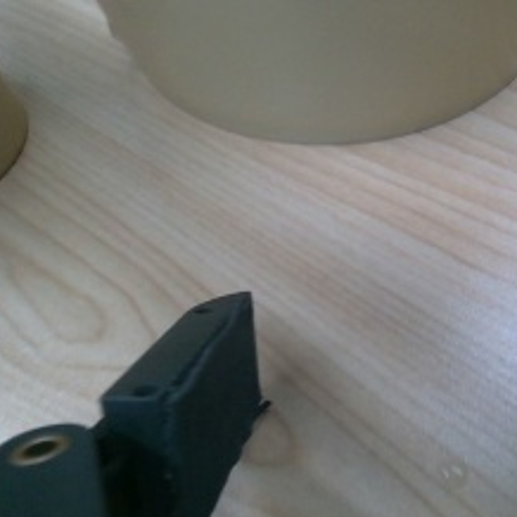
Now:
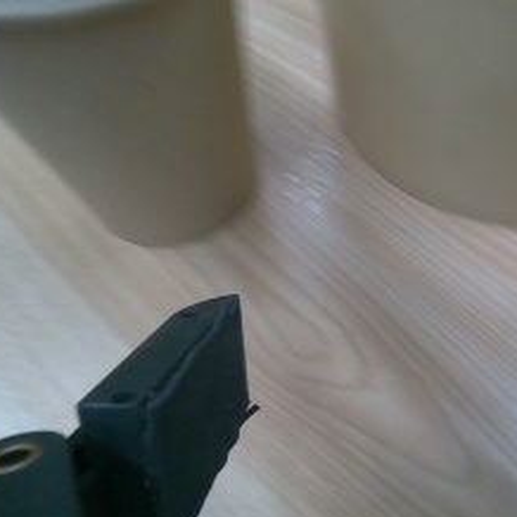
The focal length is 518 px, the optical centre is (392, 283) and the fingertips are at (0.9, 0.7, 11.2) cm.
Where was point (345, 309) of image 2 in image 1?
[130, 272]
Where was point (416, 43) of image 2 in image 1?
out of view
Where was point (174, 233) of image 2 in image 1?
out of view
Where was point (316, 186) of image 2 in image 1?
[98, 131]
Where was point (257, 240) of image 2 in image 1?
[21, 207]
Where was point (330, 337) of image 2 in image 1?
[109, 310]
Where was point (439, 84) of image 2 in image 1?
out of view
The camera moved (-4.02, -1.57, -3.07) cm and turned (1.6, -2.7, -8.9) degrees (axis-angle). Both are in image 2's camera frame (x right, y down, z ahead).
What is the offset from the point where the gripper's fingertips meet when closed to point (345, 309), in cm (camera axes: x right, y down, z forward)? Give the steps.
Same point in image 1: (130, 272)
Lens distortion: small
With the camera's turn undone = (130, 272) rotated by (-1.6, 2.7, 8.9) degrees = (164, 249)
Parallax in x = 164 - 345 = -181 px
Pixels from centre = 164 - 392 = -228 px
Depth = (focal length * move right - pixels from centre * move ahead) / parallax = (518 * (-4.02) - (-228) * (-3.07)) / (-181) = (-2082.36 - 699.96) / (-181) = -2782.32 / (-181) = 15.4 cm
Right of the camera = (x - centre x) * depth / focal length = (345 - 392) * 15.4 / 518 = -1.4 cm
Down from the camera = (y - centre y) * depth / focal length = (309 - 283) * 15.4 / 518 = 0.8 cm
From the fingertips = (right, down, depth) - fingertips = (-1.4, 0.8, 15.4) - (0.9, 0.7, 11.2) = (-2.3, 0.1, 4.2) cm
Is that point where the fingertips would close? no
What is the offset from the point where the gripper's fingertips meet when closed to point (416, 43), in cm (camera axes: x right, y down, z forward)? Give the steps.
Same point in image 1: out of view, so can't triangulate
Estimated depth ≈ 12.9 cm
Right of the camera = (x - centre x) * depth / focal length = (416 - 392) * 12.9 / 518 = 0.6 cm
Down from the camera = (y - centre y) * depth / focal length = (43 - 283) * 12.9 / 518 = -6.0 cm
From the fingertips = (right, down, depth) - fingertips = (0.6, -6.0, 12.9) - (0.9, 0.7, 11.2) = (-0.3, -6.7, 1.7) cm
Is that point where the fingertips would close? no
